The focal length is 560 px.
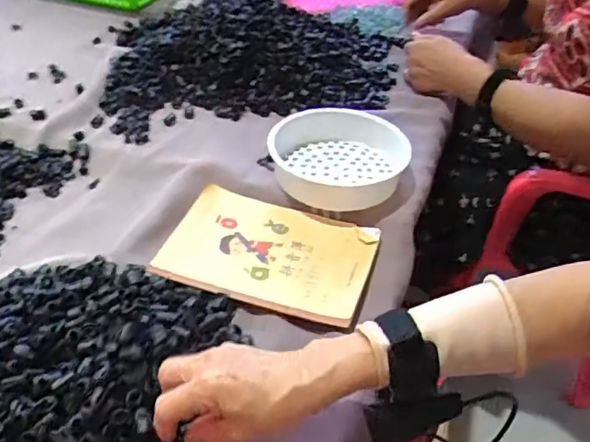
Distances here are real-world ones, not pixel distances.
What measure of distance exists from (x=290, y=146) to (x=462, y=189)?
0.320 metres

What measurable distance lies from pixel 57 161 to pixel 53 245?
0.147 meters

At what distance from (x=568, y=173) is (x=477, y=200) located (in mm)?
131

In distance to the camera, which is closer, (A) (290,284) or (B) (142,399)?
(B) (142,399)

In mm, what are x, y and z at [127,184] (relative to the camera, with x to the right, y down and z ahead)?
(-204, -45, 679)

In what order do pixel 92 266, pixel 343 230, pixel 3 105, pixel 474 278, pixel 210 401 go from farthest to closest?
pixel 474 278, pixel 3 105, pixel 343 230, pixel 92 266, pixel 210 401

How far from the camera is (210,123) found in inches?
30.21

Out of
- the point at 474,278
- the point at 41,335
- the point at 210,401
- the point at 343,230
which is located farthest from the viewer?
the point at 474,278

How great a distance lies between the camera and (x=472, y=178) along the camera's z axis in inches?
35.13

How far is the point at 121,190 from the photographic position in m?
0.672

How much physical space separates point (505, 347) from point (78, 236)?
445 mm

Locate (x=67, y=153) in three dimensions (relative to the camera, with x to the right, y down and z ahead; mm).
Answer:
(-286, -85, 702)

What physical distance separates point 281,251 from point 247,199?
0.298 feet

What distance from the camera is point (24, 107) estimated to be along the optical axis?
2.536 feet

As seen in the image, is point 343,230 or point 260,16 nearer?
point 343,230

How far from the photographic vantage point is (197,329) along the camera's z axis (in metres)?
0.493

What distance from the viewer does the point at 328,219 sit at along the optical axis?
0.634m

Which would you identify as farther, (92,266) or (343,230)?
(343,230)

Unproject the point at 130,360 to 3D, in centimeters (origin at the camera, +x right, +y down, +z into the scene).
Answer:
(-13.3, 11.3, 44.9)

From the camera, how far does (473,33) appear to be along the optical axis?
3.686 ft

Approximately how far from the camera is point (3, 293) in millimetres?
489

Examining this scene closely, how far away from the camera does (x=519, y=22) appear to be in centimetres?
115.6
